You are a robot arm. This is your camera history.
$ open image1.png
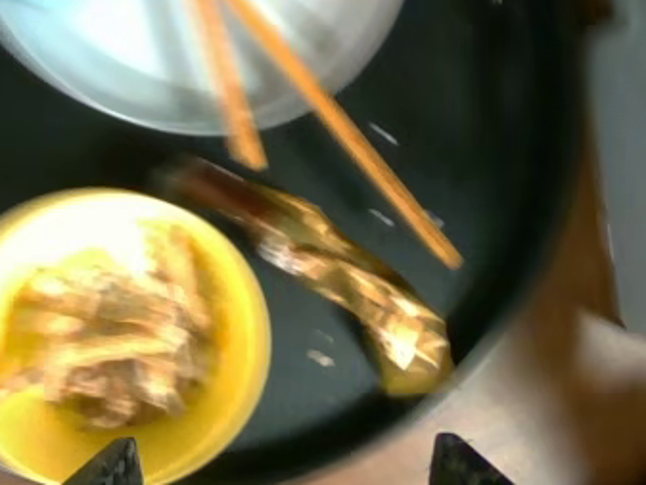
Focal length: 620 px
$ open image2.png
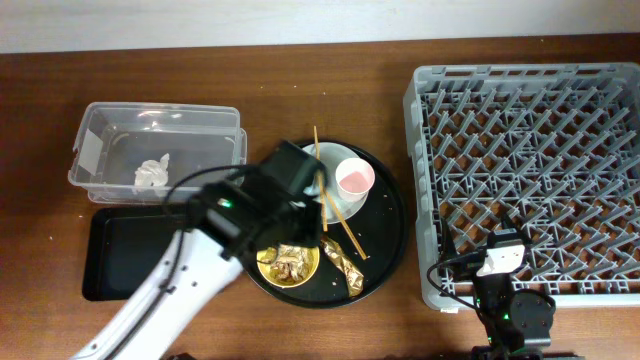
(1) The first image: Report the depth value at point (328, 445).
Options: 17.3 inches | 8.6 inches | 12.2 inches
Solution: 12.2 inches
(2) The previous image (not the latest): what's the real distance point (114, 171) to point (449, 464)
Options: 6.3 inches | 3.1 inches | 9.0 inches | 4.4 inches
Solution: 9.0 inches
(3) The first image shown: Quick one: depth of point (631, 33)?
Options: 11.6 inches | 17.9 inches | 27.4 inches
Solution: 11.6 inches
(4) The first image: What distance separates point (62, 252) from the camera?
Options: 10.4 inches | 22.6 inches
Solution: 10.4 inches
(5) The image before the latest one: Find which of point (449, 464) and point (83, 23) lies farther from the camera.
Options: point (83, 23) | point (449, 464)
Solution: point (83, 23)
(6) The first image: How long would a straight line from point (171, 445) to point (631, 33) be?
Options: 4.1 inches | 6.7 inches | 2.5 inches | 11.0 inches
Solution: 11.0 inches
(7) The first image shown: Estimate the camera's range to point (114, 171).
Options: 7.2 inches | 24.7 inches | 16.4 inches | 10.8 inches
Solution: 10.8 inches
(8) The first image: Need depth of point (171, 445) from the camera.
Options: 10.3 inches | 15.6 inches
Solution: 10.3 inches
